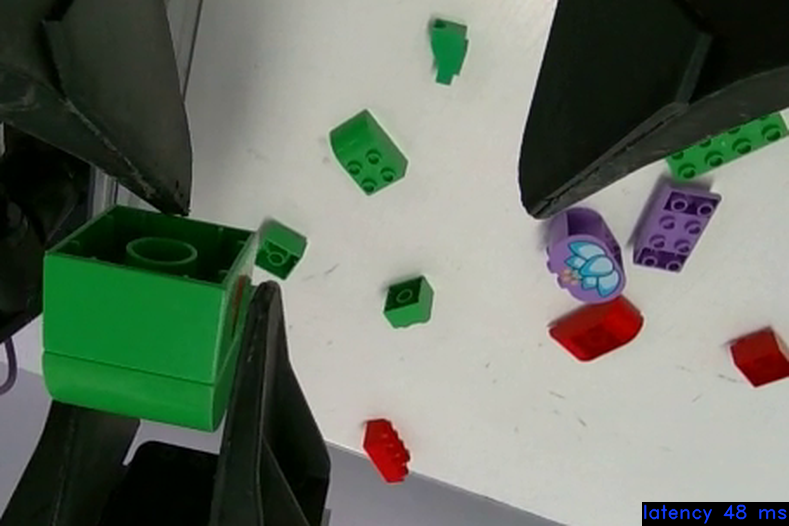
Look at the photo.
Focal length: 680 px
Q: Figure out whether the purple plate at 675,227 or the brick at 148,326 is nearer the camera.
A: brick
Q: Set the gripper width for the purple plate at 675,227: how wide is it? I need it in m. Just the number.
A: 0.036
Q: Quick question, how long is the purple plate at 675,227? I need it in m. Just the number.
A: 0.062
